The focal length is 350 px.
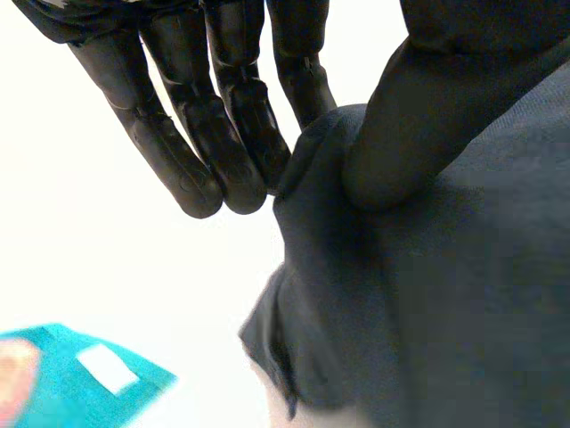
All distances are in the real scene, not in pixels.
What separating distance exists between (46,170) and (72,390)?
0.41 m

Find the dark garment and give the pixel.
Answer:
(445, 304)

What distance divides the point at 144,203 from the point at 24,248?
0.20 meters

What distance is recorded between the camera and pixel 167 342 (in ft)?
1.19

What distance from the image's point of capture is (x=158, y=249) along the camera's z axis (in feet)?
1.97

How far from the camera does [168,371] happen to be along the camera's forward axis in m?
0.32

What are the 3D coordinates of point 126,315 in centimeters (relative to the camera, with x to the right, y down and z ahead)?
(-19.6, 12.0, 42.6)

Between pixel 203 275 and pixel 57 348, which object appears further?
pixel 203 275

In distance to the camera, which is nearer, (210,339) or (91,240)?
(210,339)

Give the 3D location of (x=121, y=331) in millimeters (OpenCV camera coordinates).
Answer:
(-187, 130, 396)

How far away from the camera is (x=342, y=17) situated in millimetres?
687

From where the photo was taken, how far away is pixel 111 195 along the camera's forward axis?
62.3 centimetres

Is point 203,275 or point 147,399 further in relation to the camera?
point 203,275

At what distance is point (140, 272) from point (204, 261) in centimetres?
10.0

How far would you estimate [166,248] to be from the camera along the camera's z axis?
599mm

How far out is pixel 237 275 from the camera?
1.541 ft

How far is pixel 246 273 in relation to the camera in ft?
1.55

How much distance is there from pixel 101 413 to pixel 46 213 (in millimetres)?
422
